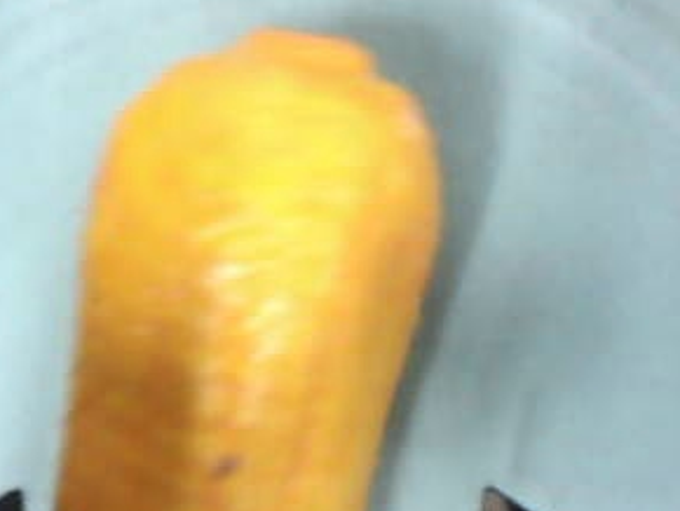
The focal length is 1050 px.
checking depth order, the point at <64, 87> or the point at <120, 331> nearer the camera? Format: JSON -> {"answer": "point at <120, 331>"}
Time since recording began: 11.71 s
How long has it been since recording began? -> 11.71 seconds
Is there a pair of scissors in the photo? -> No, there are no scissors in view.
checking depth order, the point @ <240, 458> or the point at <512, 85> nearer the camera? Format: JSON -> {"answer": "point @ <240, 458>"}
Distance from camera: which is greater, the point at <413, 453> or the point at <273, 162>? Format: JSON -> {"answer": "point at <413, 453>"}
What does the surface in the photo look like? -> It is a smooth, pale grey-blue surface.
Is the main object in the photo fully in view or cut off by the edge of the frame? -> It is cut off by the bottom edge of the frame.
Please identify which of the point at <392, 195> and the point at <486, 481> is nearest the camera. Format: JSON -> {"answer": "point at <392, 195>"}
